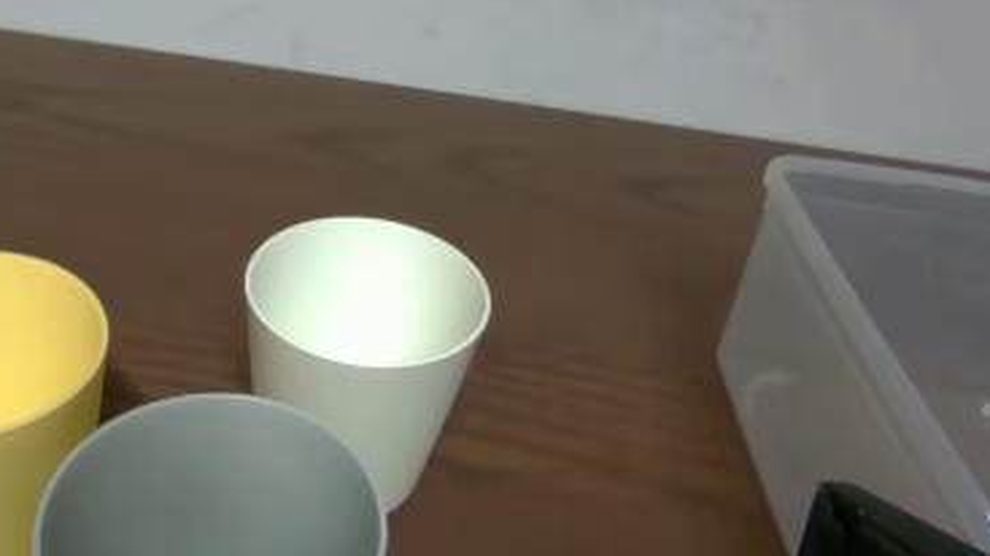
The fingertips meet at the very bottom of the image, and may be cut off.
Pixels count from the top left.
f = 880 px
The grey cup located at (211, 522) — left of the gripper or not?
yes
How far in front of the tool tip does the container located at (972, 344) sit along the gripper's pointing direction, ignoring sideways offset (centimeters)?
25.2 cm
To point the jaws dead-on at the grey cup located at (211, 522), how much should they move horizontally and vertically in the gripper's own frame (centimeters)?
4.2 cm to the left, 10.7 cm down
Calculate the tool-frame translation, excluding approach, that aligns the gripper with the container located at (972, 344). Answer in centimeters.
26.8 cm to the right, 14.4 cm down
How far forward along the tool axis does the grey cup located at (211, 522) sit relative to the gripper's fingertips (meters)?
0.109 m
